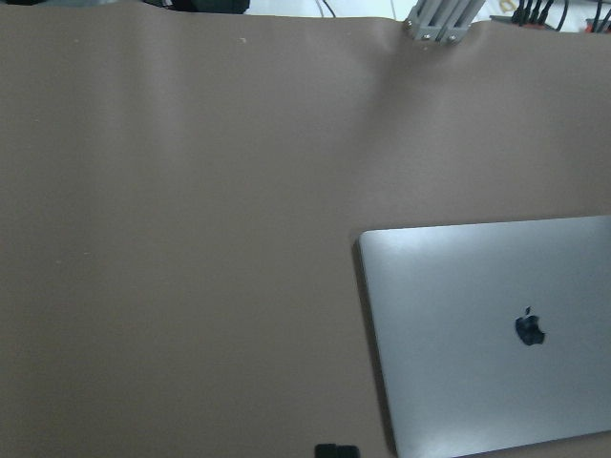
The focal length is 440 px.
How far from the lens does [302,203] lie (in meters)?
0.448

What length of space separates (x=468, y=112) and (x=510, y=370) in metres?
0.288

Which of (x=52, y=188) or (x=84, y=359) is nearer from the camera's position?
(x=84, y=359)

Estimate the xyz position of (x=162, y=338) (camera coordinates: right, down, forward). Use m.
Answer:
(-0.125, 0.093, 0.389)

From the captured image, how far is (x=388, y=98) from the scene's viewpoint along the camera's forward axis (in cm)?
50.3

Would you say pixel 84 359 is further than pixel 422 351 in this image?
No

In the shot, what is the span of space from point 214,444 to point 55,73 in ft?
1.269

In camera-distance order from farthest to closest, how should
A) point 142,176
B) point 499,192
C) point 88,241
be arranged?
1. point 499,192
2. point 142,176
3. point 88,241

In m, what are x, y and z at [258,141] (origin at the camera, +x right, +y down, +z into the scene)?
(-0.050, -0.093, 0.461)

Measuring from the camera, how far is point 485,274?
44.8 centimetres

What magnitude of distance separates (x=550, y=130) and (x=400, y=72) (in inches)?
7.59

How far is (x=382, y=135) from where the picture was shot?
488 millimetres

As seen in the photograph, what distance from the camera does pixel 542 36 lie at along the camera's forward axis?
57.2 centimetres

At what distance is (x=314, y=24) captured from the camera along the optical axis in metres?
0.517

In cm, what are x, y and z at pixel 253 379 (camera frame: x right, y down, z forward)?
(-4.6, 13.0, 39.2)

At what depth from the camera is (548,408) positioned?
418mm

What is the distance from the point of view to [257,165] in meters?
0.453

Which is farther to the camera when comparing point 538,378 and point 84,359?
point 538,378

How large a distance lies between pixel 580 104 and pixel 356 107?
0.955ft

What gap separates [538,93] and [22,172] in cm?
57.6

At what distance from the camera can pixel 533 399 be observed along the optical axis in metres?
0.418

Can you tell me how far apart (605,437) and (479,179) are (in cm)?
28.3

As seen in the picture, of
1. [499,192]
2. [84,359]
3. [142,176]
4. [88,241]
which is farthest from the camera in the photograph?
[499,192]
